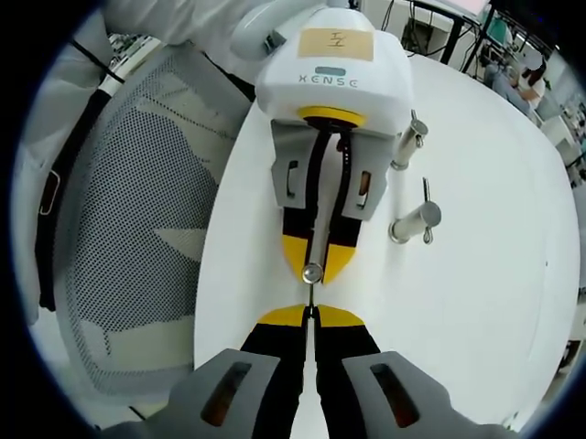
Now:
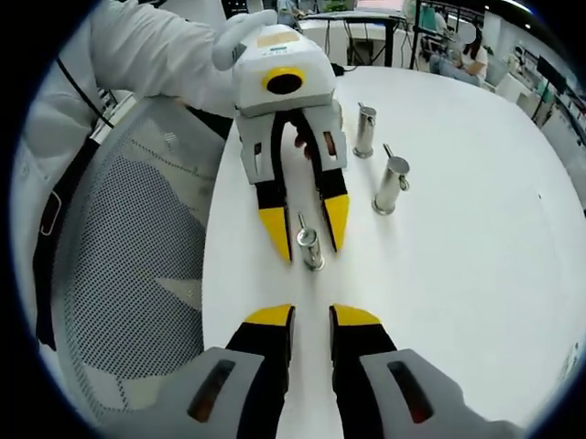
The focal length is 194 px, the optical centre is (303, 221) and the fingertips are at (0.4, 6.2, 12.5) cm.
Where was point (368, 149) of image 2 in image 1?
[404, 162]
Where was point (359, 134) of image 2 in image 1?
[401, 145]
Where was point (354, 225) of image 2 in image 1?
[365, 248]
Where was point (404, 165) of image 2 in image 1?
[436, 215]
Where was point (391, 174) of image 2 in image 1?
[419, 217]
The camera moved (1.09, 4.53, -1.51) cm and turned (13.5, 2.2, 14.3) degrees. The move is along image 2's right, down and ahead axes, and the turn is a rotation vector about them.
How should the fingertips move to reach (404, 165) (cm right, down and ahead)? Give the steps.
In image 1: (436, 215)
Lens distortion: significant, but it mostly cancels in the depth
Without the rotation = (436, 215) rotated by (-13.5, -2.2, -14.3) degrees = (426, 229)
Disparity in y = 229 - 165 = 64 px
Pixels from centre = 229 - 221 = 8 px
Depth = (focal length × move down - pixels from centre × move ahead) / disparity = (194 × 4.53 - 8 × (-1.51)) / 64 = (878.82 - (-12.08)) / 64 = 890.9 / 64 = 13.9 cm
Right of the camera ≈ 8.2 cm
Down from the camera ≈ -4.5 cm
Offset = (right, down, depth) - fingertips = (8.2, -4.5, 13.9) - (0.4, 6.2, 12.5) = (7.8, -10.7, 1.4) cm
If I closed now, would that point be between the fingertips? no
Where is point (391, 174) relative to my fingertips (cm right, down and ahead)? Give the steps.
In image 1: (419, 217)
Lens distortion: significant, but it mostly cancels in the depth
Without the rotation = (419, 217) rotated by (-13.5, -2.2, -14.3) degrees = (411, 235)
Disparity in y = 235 - 174 = 61 px
Pixels from centre = 235 - 221 = 14 px
Depth = (focal length × move down - pixels from centre × move ahead) / disparity = (194 × 4.53 - 14 × (-1.51)) / 61 = (878.82 - (-21.14)) / 61 = 899.96 / 61 = 14.8 cm
Right of the camera ≈ 7.3 cm
Down from the camera ≈ -4.0 cm
Offset = (right, down, depth) - fingertips = (7.3, -4.0, 14.8) - (0.4, 6.2, 12.5) = (6.9, -10.2, 2.3) cm
If I closed now, would that point be between the fingertips? no
